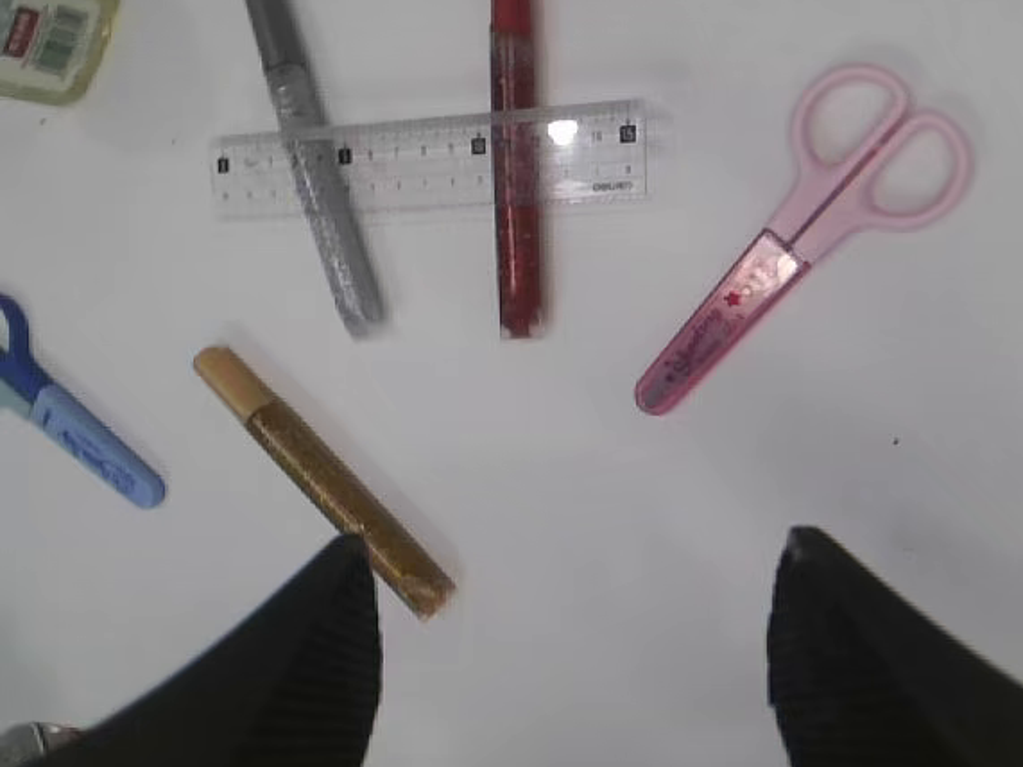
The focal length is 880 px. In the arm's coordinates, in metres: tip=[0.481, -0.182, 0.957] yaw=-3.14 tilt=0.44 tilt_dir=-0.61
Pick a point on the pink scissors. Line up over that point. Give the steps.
Pink scissors: pixel (830, 203)
Going straight down, the gripper lands at: (751, 363)
Gap right in the image ~ 0.021 m
Gap up in the image ~ 0.049 m
Image right, in the arm's axes = (cos(yaw), sin(yaw)) = (cos(-3.14), sin(-3.14)) = (-1.000, -0.002)
Image up, in the arm's axes = (-sin(yaw), cos(yaw)) = (0.002, -1.000)
Move = gap right * image right + gap up * image up = 0.021 * (-1.000, -0.002) + 0.049 * (0.002, -1.000) = (-0.021, -0.049) m
Goal = tip + move = (0.481, -0.182) + (-0.021, -0.049) = (0.460, -0.231) m
Distance to move = sqrt((-0.021)**2 + (-0.049)**2) = 0.053 m
Lined up before the move (within 0.02 m)? 0.053 >= 0.02, so no
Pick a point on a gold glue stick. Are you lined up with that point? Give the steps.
Gold glue stick: pixel (404, 565)
Going straight down, the gripper lands at: (751, 363)
Gap right in the image ~ -0.117 m
Gap up in the image ~ -0.077 m
Image right, in the arm's axes = (cos(yaw), sin(yaw)) = (cos(-3.14), sin(-3.14)) = (-1.000, -0.002)
Image up, in the arm's axes = (-sin(yaw), cos(yaw)) = (0.002, -1.000)
Move = gap right * image right + gap up * image up = -0.117 * (-1.000, -0.002) + (-0.077) * (0.002, -1.000) = (0.117, 0.077) m
Goal = tip + move = (0.481, -0.182) + (0.117, 0.077) = (0.598, -0.105) m
Distance to move = sqrt(0.117**2 + 0.077**2) = 0.140 m
Lined up (within 0.02 m)? 0.140 >= 0.02, so no
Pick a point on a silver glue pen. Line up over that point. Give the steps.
Silver glue pen: pixel (325, 198)
Going straight down, the gripper lands at: (751, 363)
Gap right in the image ~ -0.147 m
Gap up in the image ~ 0.051 m
Image right, in the arm's axes = (cos(yaw), sin(yaw)) = (cos(-3.14), sin(-3.14)) = (-1.000, -0.002)
Image up, in the arm's axes = (-sin(yaw), cos(yaw)) = (0.002, -1.000)
Move = gap right * image right + gap up * image up = -0.147 * (-1.000, -0.002) + 0.051 * (0.002, -1.000) = (0.147, -0.051) m
Goal = tip + move = (0.481, -0.182) + (0.147, -0.051) = (0.628, -0.233) m
Distance to move = sqrt(0.147**2 + (-0.051)**2) = 0.156 m
Lined up before the move (within 0.02 m)? 0.156 >= 0.02, so no
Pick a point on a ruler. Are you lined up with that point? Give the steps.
Ruler: pixel (420, 163)
Going straight down, the gripper lands at: (751, 363)
Gap right in the image ~ -0.110 m
Gap up in the image ~ 0.062 m
Image right, in the arm's axes = (cos(yaw), sin(yaw)) = (cos(-3.14), sin(-3.14)) = (-1.000, -0.002)
Image up, in the arm's axes = (-sin(yaw), cos(yaw)) = (0.002, -1.000)
Move = gap right * image right + gap up * image up = -0.110 * (-1.000, -0.002) + 0.062 * (0.002, -1.000) = (0.110, -0.062) m
Goal = tip + move = (0.481, -0.182) + (0.110, -0.062) = (0.591, -0.244) m
Distance to move = sqrt(0.110**2 + (-0.062)**2) = 0.126 m
Lined up (within 0.02 m)? 0.126 >= 0.02, so no
